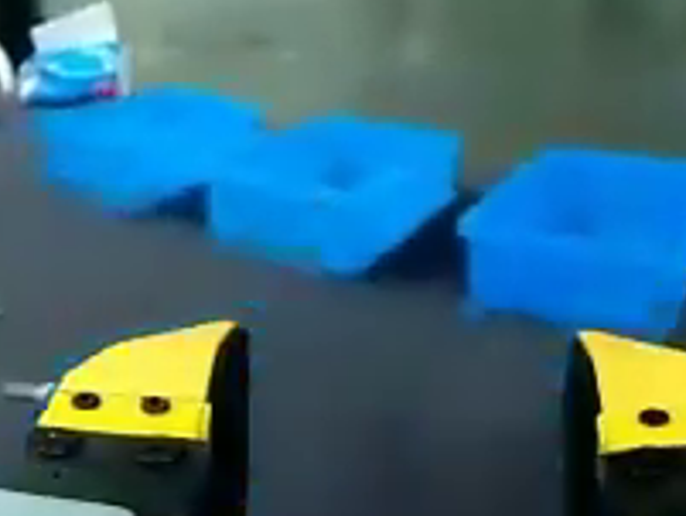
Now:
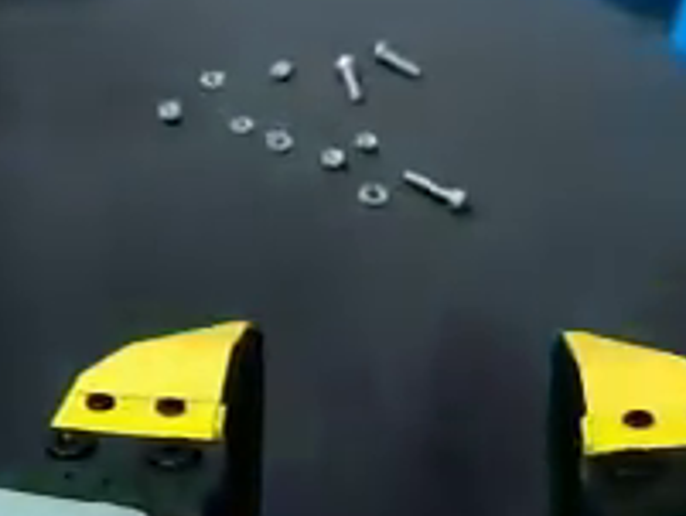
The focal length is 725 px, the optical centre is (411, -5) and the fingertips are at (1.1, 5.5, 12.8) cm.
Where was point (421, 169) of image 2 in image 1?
[16, 381]
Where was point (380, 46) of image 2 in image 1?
out of view
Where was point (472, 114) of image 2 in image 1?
[56, 330]
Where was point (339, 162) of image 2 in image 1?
out of view
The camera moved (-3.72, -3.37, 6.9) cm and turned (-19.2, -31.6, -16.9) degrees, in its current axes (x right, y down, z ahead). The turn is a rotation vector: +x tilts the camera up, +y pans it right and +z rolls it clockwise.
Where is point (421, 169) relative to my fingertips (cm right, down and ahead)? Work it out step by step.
In image 1: (16, 381)
Lens distortion: too large to triangulate
Depth ≈ 27.2 cm
Right of the camera ≈ 0.4 cm
Down from the camera ≈ 6.7 cm
Offset = (right, down, depth) - fingertips = (0.4, 6.7, 27.2) - (1.1, 5.5, 12.8) = (-0.7, 1.2, 14.4) cm
Between the fingers? no
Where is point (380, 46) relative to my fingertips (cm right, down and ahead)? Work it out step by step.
In image 1: out of view, so can't triangulate
Depth ≈ 33.9 cm
Right of the camera = (x - centre x) × depth / focal length = (380 - 411) × 33.9 / 725 = -1.4 cm
Down from the camera = (y - centre y) × depth / focal length = (46 - (-5)) × 33.9 / 725 = 2.4 cm
Offset = (right, down, depth) - fingertips = (-1.4, 2.4, 33.9) - (1.1, 5.5, 12.8) = (-2.5, -3.1, 21.1) cm
Between the fingers? no
